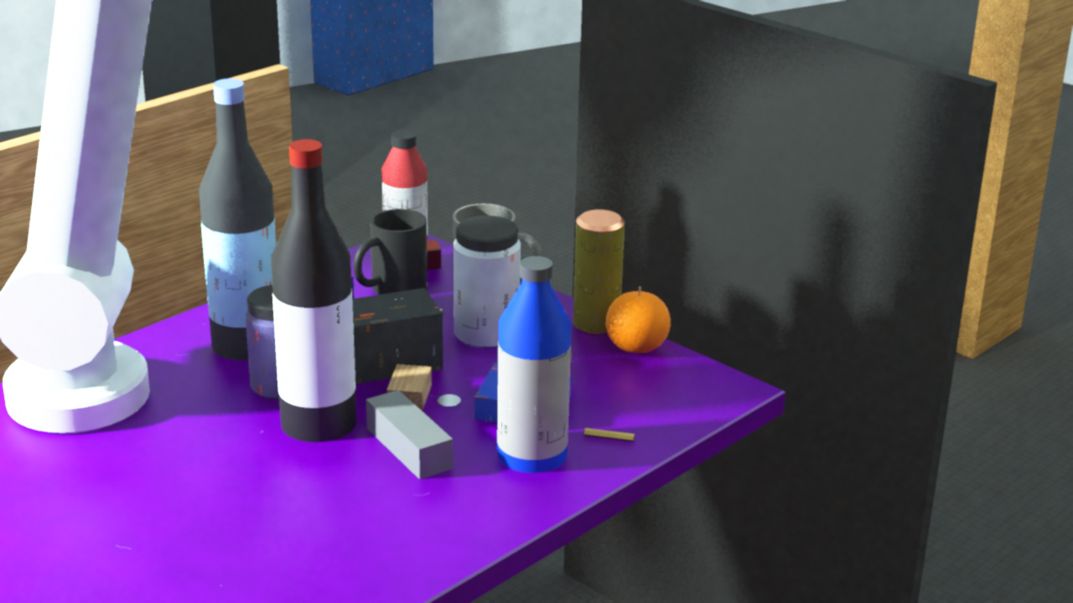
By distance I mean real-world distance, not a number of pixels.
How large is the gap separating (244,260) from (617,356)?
1.361 feet

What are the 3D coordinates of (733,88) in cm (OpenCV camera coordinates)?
(24.9, -27.0, 209.5)

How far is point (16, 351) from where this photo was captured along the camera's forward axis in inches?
63.66

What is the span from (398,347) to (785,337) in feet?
2.071

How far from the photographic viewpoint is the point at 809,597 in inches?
90.15

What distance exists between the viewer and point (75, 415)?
1.638m

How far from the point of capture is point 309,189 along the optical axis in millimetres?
1546

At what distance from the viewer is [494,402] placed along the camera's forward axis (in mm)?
1674

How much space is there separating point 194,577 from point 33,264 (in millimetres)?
368

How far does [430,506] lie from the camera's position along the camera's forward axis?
154.8 centimetres

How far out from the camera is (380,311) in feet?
5.731

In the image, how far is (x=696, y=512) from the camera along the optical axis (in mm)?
2395

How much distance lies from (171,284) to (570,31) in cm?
302.9

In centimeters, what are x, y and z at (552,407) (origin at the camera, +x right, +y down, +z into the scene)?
(1.5, 10.1, 157.4)

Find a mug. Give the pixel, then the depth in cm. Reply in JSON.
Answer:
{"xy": [395, 252], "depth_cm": 189.9}

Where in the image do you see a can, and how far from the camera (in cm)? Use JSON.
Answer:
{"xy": [597, 269], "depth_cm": 181.4}

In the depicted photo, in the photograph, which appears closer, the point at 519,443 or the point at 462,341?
the point at 519,443

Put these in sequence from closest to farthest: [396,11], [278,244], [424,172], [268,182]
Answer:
[278,244], [268,182], [424,172], [396,11]

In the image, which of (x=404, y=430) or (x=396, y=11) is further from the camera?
(x=396, y=11)
